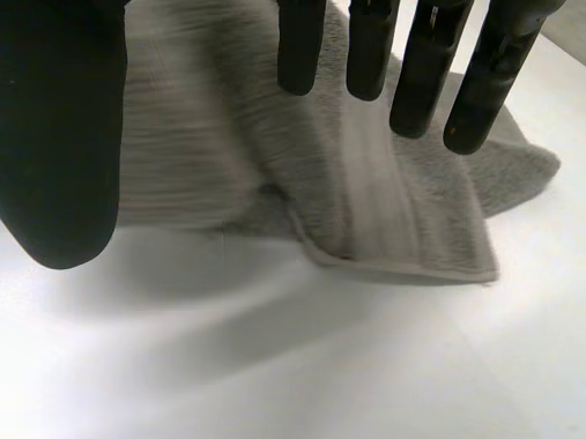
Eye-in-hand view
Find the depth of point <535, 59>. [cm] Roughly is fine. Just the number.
61
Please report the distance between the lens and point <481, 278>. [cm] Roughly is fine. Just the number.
29
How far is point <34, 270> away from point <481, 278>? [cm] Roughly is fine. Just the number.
26
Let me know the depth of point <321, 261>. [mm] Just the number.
271
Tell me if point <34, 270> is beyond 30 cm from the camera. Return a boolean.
False
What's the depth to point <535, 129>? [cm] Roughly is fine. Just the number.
46
